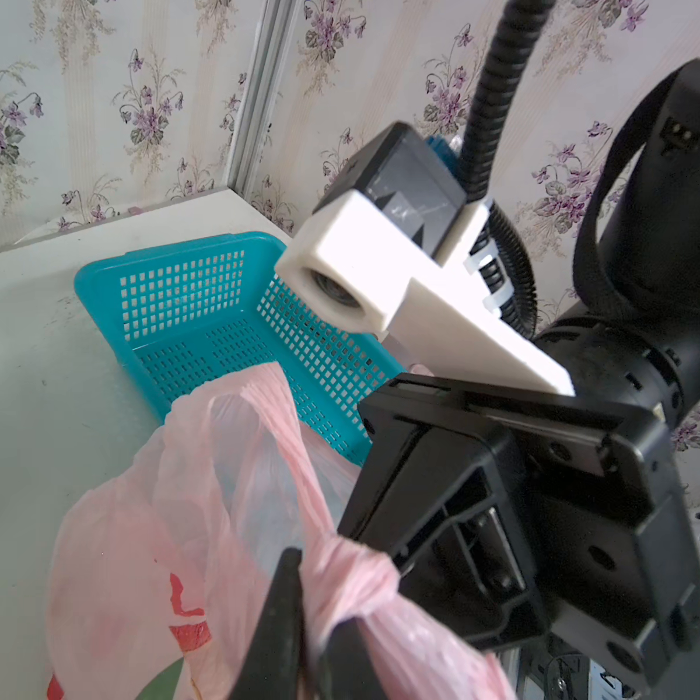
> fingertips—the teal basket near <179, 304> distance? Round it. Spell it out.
forty-three centimetres
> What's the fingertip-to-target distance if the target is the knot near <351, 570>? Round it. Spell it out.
two centimetres
